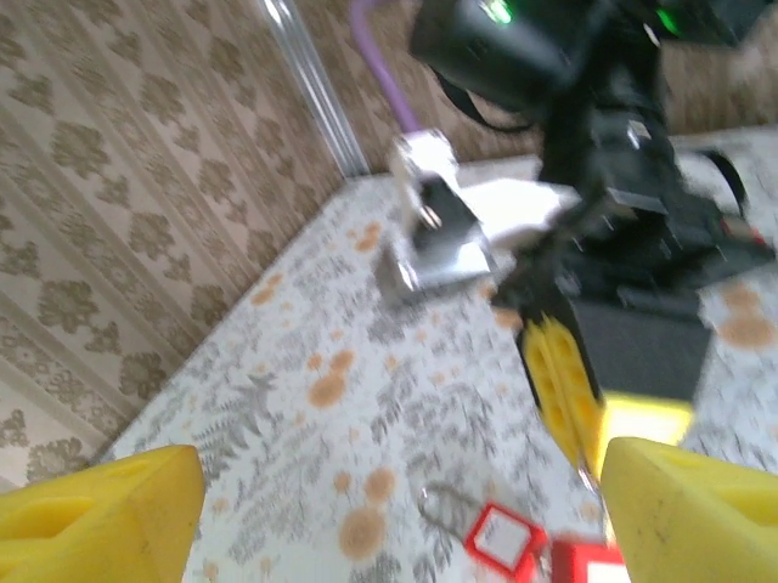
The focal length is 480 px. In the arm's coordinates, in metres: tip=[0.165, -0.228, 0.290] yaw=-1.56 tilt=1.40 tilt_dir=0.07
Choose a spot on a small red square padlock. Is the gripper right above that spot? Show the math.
Small red square padlock: at (579, 561)
Going straight down, the gripper lands: below the picture
Gap right in the picture ≈ 0.024 m
Gap up in the picture ≈ 0.018 m
Picture right, in the arm's axes = (cos(yaw), sin(yaw)) = (cos(-1.56), sin(-1.56)) = (0.011, -1.000)
Picture up, in the arm's axes = (-sin(yaw), cos(yaw)) = (1.000, 0.011)
Move = gap right * picture right + gap up * picture up = 0.024 * (0.011, -1.000) + 0.018 * (1.000, 0.011) = (0.018, -0.024) m
Goal = tip + move = (0.165, -0.228) + (0.018, -0.024) = (0.183, -0.252) m
Length of the move = sqrt(0.018^2 + (-0.024)^2) = 0.030 m
Lined up (within 0.02 m)? 0.030 >= 0.02, so no
